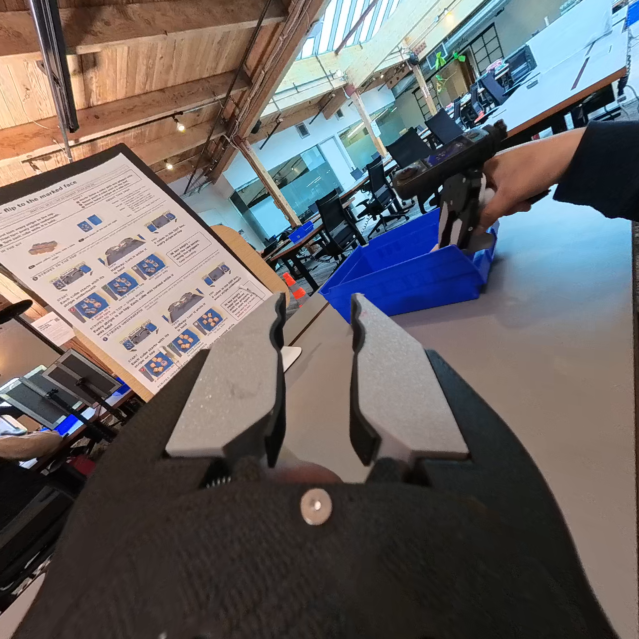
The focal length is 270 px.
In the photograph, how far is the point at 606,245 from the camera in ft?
1.118

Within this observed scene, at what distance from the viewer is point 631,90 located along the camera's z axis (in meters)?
2.715

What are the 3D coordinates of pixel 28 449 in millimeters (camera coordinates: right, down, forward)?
(-1642, 734, 1515)

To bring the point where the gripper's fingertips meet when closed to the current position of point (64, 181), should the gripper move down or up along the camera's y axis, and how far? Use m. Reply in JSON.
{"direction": "up", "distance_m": 0.241}

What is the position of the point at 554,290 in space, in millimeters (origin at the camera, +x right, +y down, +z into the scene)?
(292, -36, 333)

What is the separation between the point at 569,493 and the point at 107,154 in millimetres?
827

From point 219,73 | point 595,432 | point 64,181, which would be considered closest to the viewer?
point 595,432

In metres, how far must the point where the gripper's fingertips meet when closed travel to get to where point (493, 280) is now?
0.383

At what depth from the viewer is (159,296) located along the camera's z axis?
0.493 meters

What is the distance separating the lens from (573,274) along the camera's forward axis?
1.101ft

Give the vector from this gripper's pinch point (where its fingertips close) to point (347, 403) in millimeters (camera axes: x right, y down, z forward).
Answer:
(41, 138, 239)

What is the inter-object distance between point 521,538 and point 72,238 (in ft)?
2.151

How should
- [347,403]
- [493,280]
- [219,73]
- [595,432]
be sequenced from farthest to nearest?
[219,73], [493,280], [347,403], [595,432]

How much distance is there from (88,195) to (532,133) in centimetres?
193.7

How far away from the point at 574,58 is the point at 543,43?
0.541m

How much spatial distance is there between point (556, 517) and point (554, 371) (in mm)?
270

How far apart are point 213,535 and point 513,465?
0.063 meters

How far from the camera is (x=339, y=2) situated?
4.779 meters

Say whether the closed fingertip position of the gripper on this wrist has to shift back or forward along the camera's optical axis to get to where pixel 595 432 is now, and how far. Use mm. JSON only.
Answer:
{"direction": "forward", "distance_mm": 49}

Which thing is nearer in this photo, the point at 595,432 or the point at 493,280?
the point at 595,432

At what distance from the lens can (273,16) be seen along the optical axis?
3615mm

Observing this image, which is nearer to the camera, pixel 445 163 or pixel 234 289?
pixel 445 163

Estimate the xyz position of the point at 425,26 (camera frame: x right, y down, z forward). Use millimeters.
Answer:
(1921, -5321, 4873)

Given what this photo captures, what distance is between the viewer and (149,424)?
2.68 inches

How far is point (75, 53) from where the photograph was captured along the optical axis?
7.713 ft

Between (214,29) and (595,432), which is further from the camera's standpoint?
(214,29)

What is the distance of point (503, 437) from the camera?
66 millimetres
